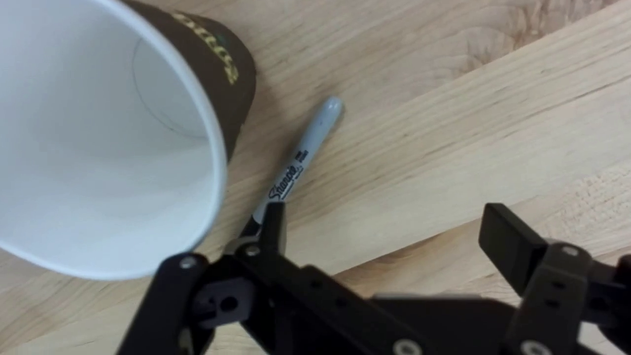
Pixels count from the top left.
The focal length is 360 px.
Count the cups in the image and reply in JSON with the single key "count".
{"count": 1}
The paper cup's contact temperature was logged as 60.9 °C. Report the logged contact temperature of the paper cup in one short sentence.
The paper cup's logged contact temperature is 60.9 °C.
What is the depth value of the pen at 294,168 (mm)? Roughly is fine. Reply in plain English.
In this image, the depth of the pen at 294,168 is roughly 203 mm.
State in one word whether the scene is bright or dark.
Bright
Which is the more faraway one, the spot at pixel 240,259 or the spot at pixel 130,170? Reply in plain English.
Given the spot at pixel 240,259 and the spot at pixel 130,170, the farther one from the lens is the spot at pixel 130,170.
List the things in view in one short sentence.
A paper cup, a Sharpie marker and a black robot gripper are in view, with a wooden surface beneath them.
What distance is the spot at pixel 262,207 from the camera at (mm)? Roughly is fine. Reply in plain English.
Measured from the camera, the spot at pixel 262,207 is 214 mm away.
